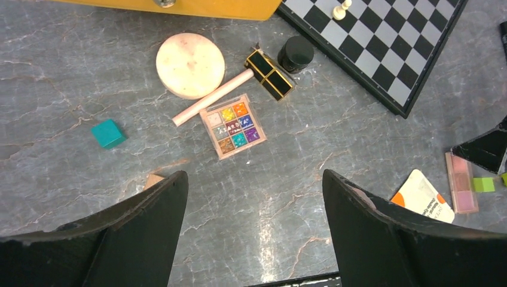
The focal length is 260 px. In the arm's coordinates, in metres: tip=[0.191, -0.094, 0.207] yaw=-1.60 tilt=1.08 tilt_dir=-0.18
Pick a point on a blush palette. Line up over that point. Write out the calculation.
Blush palette: pixel (233, 127)
Going straight down, the gripper lands at: (216, 185)
Offset right in the image ≈ 0.020 m
Offset up in the image ≈ 0.077 m
Image right, in the arm's axes = (cos(yaw), sin(yaw)) = (cos(-1.60), sin(-1.60)) = (-0.029, -1.000)
Image up, in the arm's axes = (-sin(yaw), cos(yaw)) = (1.000, -0.029)
Move = offset right * image right + offset up * image up = 0.020 * (-0.029, -1.000) + 0.077 * (1.000, -0.029) = (0.076, -0.022) m
New position = tip + move = (0.191, -0.094) + (0.076, -0.022) = (0.267, -0.116) m
Length of the move = sqrt(0.076^2 + (-0.022)^2) = 0.079 m
Lined up already (within 0.02 m)? 0.079 >= 0.02, so no
